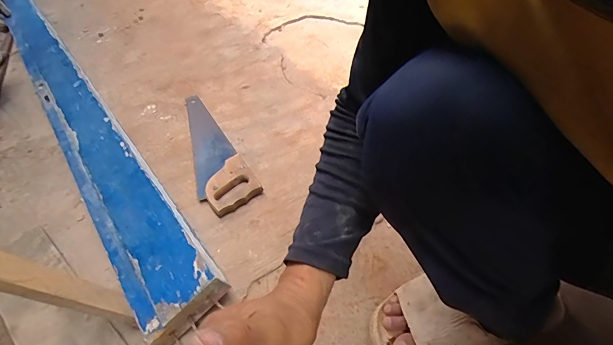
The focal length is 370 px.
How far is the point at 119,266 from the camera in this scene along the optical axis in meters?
0.633

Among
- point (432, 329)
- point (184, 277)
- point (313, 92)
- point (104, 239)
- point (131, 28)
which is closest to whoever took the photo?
point (432, 329)

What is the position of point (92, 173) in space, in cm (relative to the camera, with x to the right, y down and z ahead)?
(-44.8, 0.2, 78.0)

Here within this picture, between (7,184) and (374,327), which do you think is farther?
(7,184)

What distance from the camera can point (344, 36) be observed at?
4.502ft

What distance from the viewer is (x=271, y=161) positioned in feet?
2.904

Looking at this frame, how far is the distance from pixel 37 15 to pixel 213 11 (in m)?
0.704

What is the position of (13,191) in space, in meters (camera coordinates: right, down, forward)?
(-0.687, 0.044, 0.875)

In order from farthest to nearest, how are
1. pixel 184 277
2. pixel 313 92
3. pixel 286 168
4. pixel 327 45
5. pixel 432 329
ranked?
pixel 327 45, pixel 313 92, pixel 286 168, pixel 184 277, pixel 432 329

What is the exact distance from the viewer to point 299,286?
1.048ft

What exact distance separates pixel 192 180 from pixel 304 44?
0.758m

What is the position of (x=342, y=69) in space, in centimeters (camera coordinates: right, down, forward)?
(11.4, -32.3, 117.3)

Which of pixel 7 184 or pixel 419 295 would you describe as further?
pixel 7 184

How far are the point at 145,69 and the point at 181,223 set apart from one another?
33.73 inches

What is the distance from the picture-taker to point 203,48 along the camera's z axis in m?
1.394

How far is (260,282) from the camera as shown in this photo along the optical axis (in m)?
0.649

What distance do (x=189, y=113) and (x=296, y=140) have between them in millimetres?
356

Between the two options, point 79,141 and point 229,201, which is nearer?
point 229,201

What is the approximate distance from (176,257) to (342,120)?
369mm

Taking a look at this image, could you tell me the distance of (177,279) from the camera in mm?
572

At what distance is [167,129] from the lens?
3.359ft

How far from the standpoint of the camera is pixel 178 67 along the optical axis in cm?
128.5

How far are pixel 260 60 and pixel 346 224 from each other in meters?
1.063
